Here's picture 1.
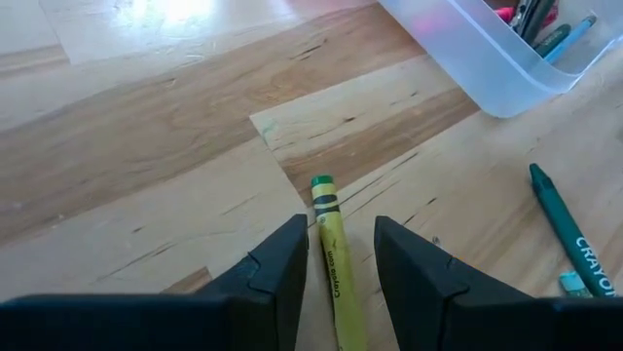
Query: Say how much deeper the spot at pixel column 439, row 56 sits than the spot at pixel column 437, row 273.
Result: 9.1 centimeters
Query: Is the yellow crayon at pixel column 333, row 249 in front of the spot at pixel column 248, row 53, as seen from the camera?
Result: yes
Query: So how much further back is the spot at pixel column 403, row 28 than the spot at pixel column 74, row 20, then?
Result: 4.6 centimeters
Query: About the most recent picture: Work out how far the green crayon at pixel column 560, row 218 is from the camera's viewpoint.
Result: 12.7 centimeters
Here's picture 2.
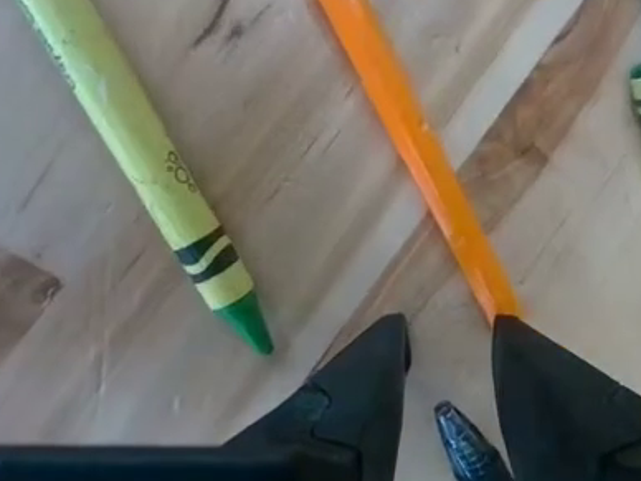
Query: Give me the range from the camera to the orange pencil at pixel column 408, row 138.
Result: 8.8 centimeters
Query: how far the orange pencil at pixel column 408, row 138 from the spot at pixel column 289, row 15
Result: 2.6 centimeters
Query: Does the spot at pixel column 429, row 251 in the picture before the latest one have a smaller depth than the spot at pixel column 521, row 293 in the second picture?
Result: yes
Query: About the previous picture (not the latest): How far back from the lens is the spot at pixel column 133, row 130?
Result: 10.3 centimeters
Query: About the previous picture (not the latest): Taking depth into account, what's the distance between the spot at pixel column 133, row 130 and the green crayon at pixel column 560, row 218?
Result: 16.4 centimeters
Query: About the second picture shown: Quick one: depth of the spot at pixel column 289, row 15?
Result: 8.1 centimeters
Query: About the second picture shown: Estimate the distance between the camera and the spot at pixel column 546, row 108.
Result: 9.1 centimeters
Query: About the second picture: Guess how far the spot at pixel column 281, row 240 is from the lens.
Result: 8.8 centimeters
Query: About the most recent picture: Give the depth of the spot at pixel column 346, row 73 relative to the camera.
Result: 8.6 centimeters
